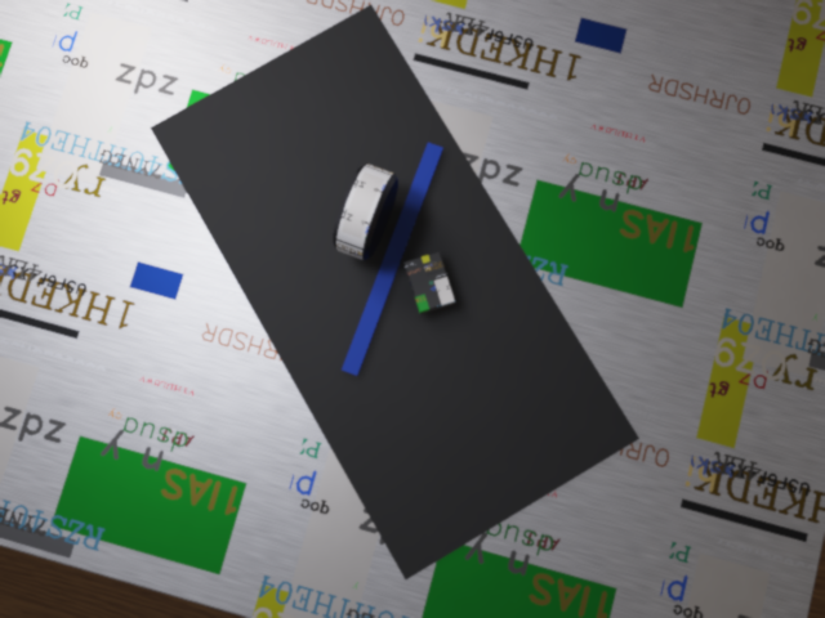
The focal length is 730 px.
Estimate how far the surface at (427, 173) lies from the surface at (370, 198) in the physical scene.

11 cm.

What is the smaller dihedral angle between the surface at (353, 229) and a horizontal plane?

38°.

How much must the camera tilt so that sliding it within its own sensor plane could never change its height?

7°.

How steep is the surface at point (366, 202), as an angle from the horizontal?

1°.

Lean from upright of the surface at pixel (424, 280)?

90°.

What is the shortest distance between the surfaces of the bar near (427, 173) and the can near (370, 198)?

1 cm.

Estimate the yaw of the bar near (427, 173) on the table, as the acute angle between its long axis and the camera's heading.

25°.

